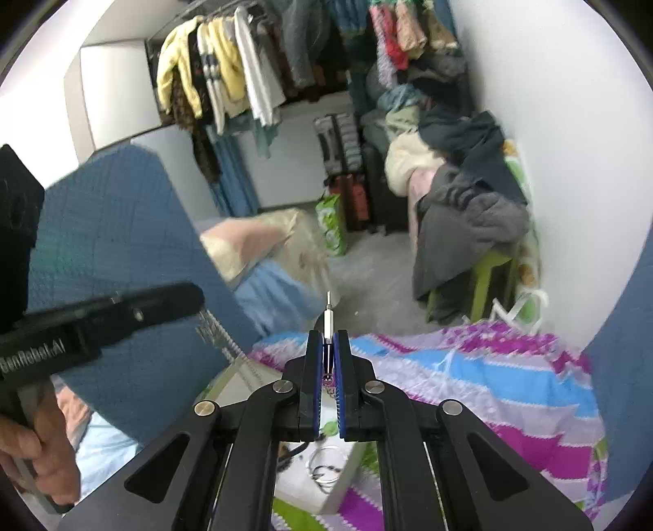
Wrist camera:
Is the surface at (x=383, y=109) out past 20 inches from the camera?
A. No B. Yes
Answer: B
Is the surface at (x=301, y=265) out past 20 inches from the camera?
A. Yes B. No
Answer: A
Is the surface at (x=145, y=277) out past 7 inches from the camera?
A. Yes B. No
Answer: A
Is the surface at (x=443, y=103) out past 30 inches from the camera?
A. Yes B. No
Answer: A
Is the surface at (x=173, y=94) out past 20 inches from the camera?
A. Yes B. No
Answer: A
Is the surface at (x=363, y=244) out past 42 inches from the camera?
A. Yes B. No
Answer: A
